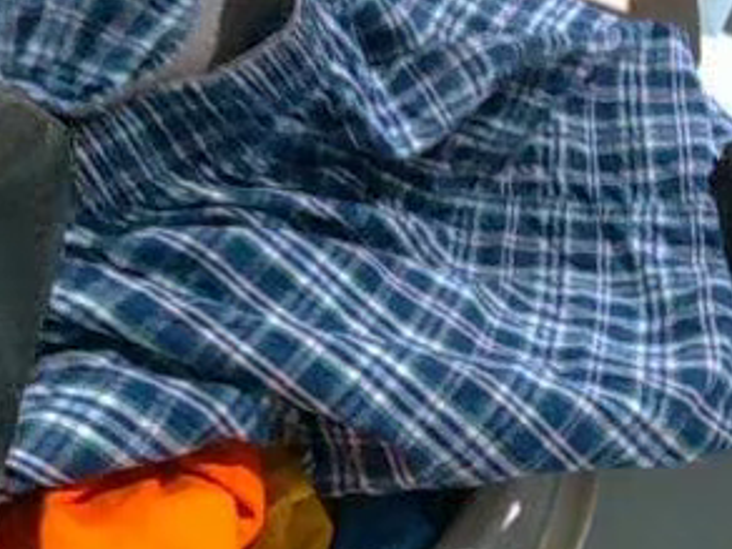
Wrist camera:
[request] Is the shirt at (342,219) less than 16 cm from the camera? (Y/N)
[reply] N
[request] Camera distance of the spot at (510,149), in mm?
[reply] 429
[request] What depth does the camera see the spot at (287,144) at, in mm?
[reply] 365
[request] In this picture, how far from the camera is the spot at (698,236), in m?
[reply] 0.413
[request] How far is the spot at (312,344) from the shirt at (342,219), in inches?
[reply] 3.1
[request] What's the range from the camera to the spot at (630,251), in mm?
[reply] 417
